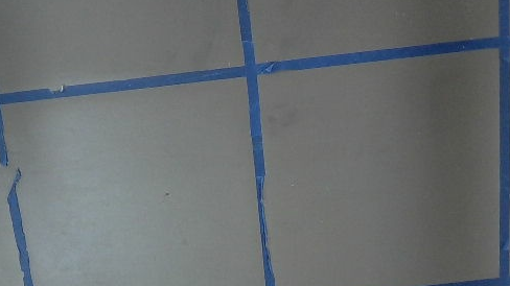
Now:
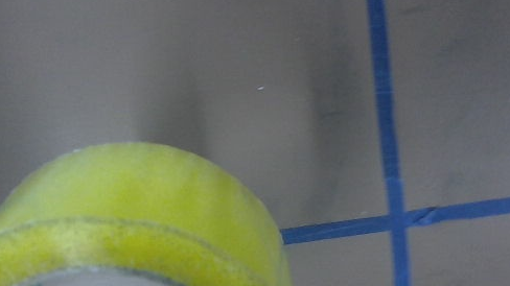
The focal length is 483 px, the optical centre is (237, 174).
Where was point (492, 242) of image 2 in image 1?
[314, 86]
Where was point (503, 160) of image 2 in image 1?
[318, 31]
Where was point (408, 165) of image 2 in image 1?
[256, 32]
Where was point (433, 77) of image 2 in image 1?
out of view
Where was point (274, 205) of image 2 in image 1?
[172, 56]
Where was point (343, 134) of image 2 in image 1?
[214, 11]
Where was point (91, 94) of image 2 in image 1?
out of view
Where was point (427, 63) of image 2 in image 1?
out of view
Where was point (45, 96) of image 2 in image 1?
out of view
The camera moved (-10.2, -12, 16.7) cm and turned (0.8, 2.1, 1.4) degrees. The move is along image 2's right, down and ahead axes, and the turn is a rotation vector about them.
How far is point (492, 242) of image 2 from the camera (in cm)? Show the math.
Same point in image 1: (314, 86)
Lens distortion: small
Without the rotation = (314, 86) rotated by (-0.8, -2.1, -1.4) degrees = (294, 92)
Shift in x = 294 - 492 = -198 px
Pixels from centre = 294 - 237 = 57 px
Depth = (focal length · move right - pixels from centre · move ahead) / shift = (483 · (-10.2) - 57 · 16.7) / (-198) = (-4926.6 - 951.9) / (-198) = -5878.5 / (-198) = 29.7 cm
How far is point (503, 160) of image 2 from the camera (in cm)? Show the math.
Same point in image 1: (318, 31)
Lens distortion: small
Without the rotation = (318, 31) rotated by (-0.8, -2.1, -1.4) degrees = (296, 37)
Shift in x = 296 - 503 = -207 px
Pixels from centre = 296 - 237 = 59 px
Depth = (focal length · move right - pixels from centre · move ahead) / shift = (483 · (-10.2) - 59 · 16.7) / (-207) = (-4926.6 - 985.3) / (-207) = -5911.9 / (-207) = 28.6 cm
